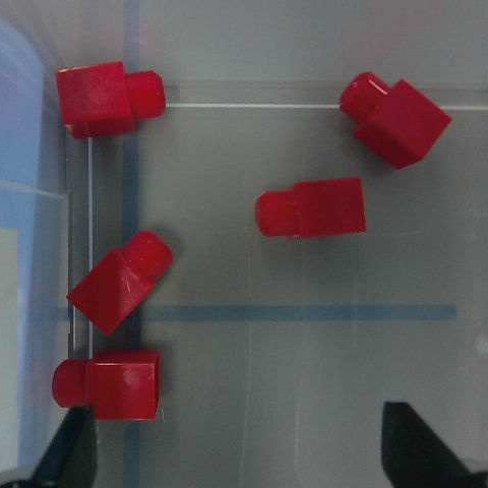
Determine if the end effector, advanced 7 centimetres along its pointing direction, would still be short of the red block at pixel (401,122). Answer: Yes
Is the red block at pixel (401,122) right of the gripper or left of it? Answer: Right
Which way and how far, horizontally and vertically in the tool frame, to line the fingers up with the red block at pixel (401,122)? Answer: Right by 9.9 centimetres, up by 11.4 centimetres
